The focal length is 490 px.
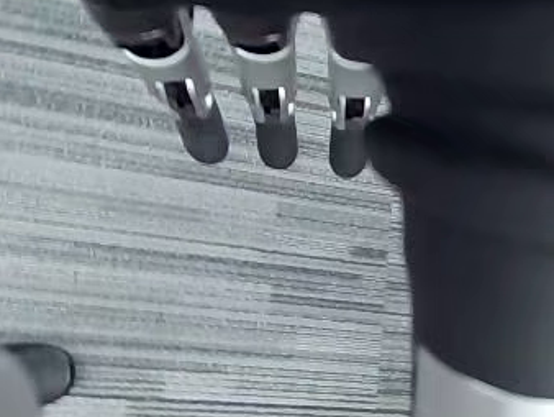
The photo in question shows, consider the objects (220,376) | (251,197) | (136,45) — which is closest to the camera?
(136,45)

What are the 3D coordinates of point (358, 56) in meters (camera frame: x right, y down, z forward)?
(0.010, -0.019, 0.063)

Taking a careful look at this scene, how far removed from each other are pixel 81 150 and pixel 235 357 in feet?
0.933

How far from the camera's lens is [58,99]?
1.968ft

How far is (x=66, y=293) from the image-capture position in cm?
55.7

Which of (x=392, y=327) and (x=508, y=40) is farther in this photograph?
(x=392, y=327)

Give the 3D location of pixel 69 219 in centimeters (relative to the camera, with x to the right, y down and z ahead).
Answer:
(-21.9, 1.4, 57.2)

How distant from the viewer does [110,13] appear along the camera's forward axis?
0.107 meters

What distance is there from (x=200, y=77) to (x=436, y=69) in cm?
11.2

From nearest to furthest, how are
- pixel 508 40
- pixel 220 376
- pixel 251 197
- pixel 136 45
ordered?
1. pixel 508 40
2. pixel 136 45
3. pixel 220 376
4. pixel 251 197

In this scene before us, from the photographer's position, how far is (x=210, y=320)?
0.576 m

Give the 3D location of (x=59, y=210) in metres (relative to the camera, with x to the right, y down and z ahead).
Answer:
(-0.228, 0.005, 0.572)

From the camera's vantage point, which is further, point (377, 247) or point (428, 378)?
point (377, 247)

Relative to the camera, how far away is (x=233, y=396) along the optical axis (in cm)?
56.0

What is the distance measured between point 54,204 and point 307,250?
0.279 m

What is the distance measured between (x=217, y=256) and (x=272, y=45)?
45.9 cm

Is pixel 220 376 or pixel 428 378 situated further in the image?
pixel 220 376

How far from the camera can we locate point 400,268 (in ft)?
2.036

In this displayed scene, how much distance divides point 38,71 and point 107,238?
19.7 centimetres

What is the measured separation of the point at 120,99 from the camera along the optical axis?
611 mm

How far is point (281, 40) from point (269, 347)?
0.480 m

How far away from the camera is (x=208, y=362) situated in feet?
1.856

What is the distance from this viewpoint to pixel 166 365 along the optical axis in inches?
22.03
